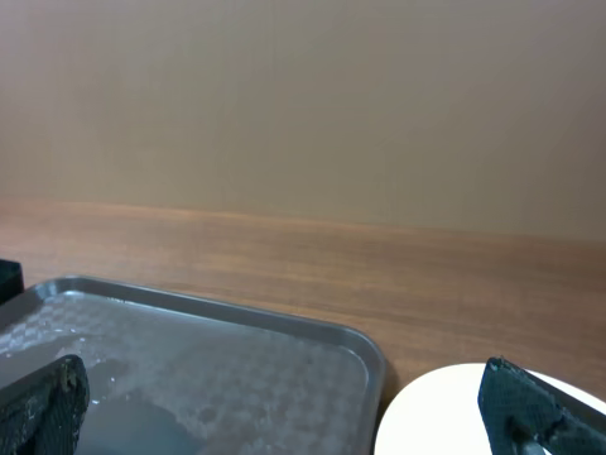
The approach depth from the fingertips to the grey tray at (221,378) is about 0.191 m.
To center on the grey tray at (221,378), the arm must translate left.
